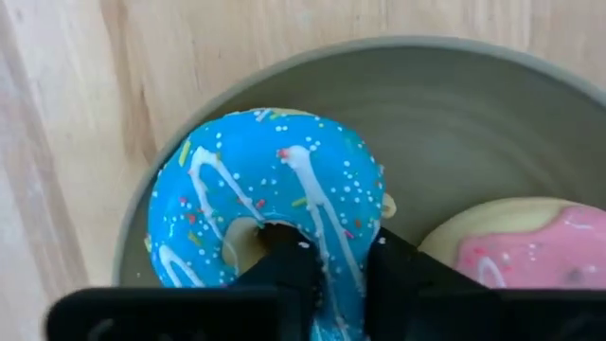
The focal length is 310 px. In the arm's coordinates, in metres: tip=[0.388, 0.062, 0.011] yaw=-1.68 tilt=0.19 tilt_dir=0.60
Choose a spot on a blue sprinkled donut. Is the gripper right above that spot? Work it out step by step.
Blue sprinkled donut: pixel (270, 208)
Where the gripper would land: (334, 223)
Error right in the image ≈ -0.017 m
Error up in the image ≈ 0.014 m
Image right, in the arm's axes = (cos(yaw), sin(yaw)) = (cos(-1.68), sin(-1.68)) = (-0.109, -0.994)
Image up, in the arm's axes = (-sin(yaw), cos(yaw)) = (0.994, -0.109)
Move = error right × image right + error up × image up = -0.017 × (-0.109, -0.994) + 0.014 × (0.994, -0.109) = (0.016, 0.015) m
Goal = tip + move = (0.388, 0.062) + (0.016, 0.015) = (0.404, 0.077) m
Length of the move = √(0.016² + 0.015²) = 0.022 m
Lined up (within 0.02 m)? 0.022 ≥ 0.02, so no
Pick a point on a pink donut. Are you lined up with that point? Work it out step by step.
Pink donut: pixel (530, 251)
Where the gripper would land: (334, 223)
Error right in the image ≈ 0.057 m
Error up in the image ≈ -0.001 m
Image right, in the arm's axes = (cos(yaw), sin(yaw)) = (cos(-1.68), sin(-1.68)) = (-0.109, -0.994)
Image up, in the arm's axes = (-sin(yaw), cos(yaw)) = (0.994, -0.109)
Move = error right × image right + error up × image up = 0.057 × (-0.109, -0.994) + (-0.001) × (0.994, -0.109) = (-0.007, -0.057) m
Goal = tip + move = (0.388, 0.062) + (-0.007, -0.057) = (0.381, 0.005) m
Length of the move = √((-0.007)² + (-0.057)²) = 0.057 m
Lined up (within 0.02 m)? 0.057 ≥ 0.02, so no
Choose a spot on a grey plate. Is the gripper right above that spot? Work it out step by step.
Grey plate: pixel (454, 114)
Where the gripper would land: (334, 223)
Error right in the image ≈ 0.040 m
Error up in the image ≈ 0.039 m
Image right, in the arm's axes = (cos(yaw), sin(yaw)) = (cos(-1.68), sin(-1.68)) = (-0.109, -0.994)
Image up, in the arm's axes = (-sin(yaw), cos(yaw)) = (0.994, -0.109)
Move = error right × image right + error up × image up = 0.040 × (-0.109, -0.994) + 0.039 × (0.994, -0.109) = (0.034, -0.044) m
Goal = tip + move = (0.388, 0.062) + (0.034, -0.044) = (0.422, 0.018) m
Length of the move = √(0.034² + (-0.044)²) = 0.056 m
Lined up (within 0.02 m)? 0.056 ≥ 0.02, so no
